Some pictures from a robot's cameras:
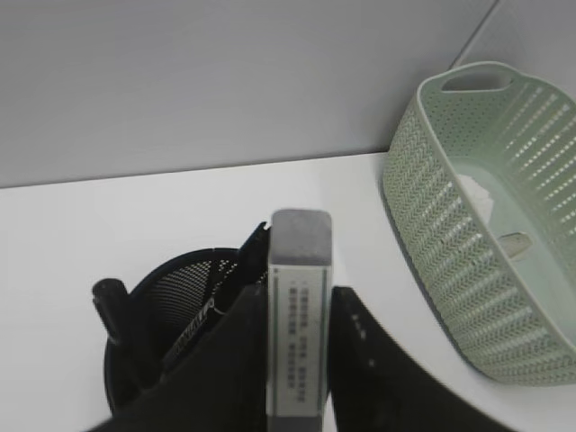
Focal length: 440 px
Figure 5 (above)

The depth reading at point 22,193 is 0.276 m.
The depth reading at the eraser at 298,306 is 0.106 m.
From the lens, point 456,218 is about 0.250 m away.
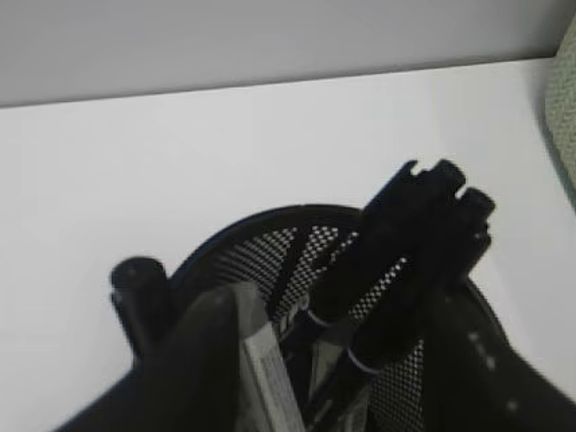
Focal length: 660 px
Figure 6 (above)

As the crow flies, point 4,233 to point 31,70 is 0.062 m.
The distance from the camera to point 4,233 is 0.241 m.
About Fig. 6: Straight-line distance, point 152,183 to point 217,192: 0.025 m.
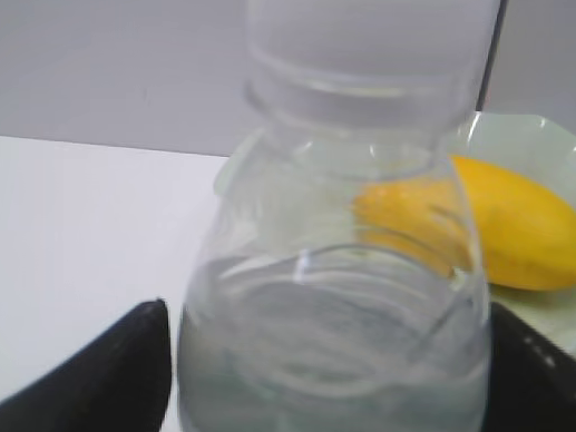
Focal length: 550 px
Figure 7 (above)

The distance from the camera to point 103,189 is 0.345 m.
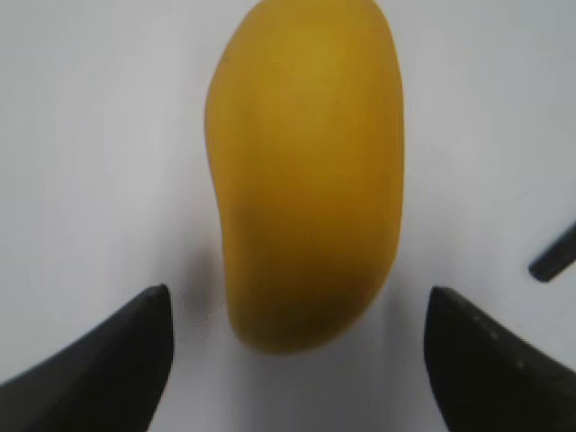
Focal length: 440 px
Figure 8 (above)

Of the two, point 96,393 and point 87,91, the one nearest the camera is point 96,393.
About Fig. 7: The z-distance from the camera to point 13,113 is 0.410 m.
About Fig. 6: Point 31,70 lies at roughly 0.253 m from the camera.
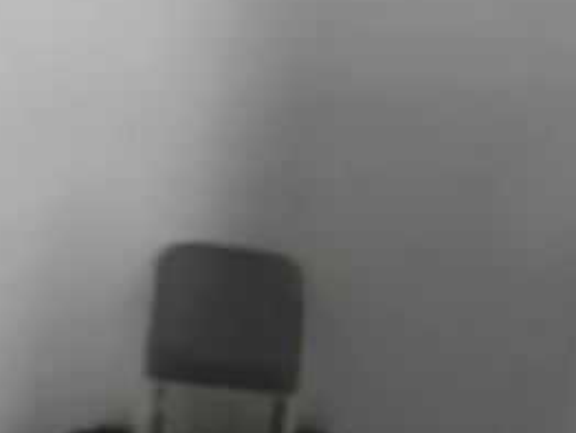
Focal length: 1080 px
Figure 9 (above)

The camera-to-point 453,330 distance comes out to 0.120 m.
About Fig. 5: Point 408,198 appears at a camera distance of 0.294 m.
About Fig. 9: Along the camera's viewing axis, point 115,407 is 0.119 m out.
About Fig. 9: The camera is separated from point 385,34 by 0.108 m.
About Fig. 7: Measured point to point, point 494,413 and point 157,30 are 0.326 m apart.
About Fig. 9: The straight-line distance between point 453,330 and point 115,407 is 0.038 m.
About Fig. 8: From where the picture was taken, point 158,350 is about 0.109 m away.
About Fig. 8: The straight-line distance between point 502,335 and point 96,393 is 0.079 m.
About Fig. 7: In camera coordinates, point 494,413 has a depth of 0.104 m.
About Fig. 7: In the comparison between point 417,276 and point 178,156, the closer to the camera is point 417,276.
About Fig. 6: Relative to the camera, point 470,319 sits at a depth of 0.105 m.
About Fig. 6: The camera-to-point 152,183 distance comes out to 0.260 m.
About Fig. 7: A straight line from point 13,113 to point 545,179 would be 0.365 m long.
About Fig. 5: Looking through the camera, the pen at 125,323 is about 0.143 m away.
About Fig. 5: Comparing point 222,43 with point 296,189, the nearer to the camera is point 222,43.
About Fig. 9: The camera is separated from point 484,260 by 0.117 m.
